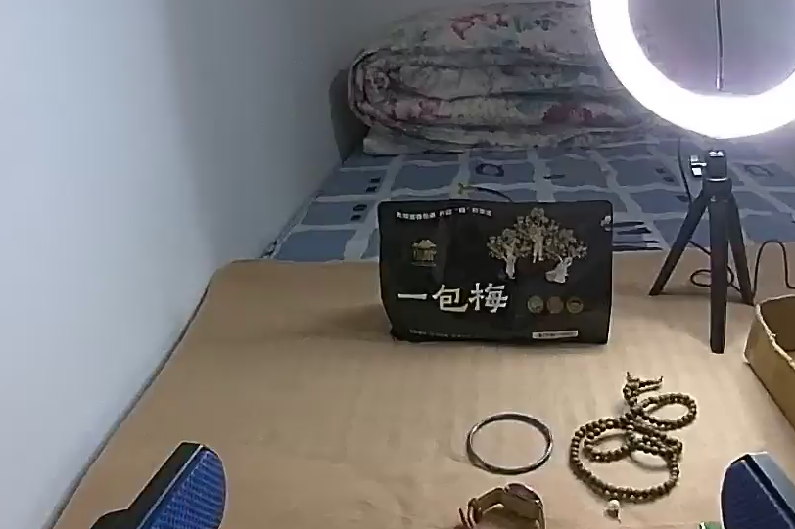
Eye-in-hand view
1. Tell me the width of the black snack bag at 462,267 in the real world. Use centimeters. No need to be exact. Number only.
14
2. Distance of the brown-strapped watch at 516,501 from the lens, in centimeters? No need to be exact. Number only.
42
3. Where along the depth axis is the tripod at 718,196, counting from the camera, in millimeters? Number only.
589
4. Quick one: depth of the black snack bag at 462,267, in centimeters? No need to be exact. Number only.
61
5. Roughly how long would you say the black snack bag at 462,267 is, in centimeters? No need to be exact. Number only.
24
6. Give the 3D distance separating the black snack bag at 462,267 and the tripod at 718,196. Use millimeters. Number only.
278
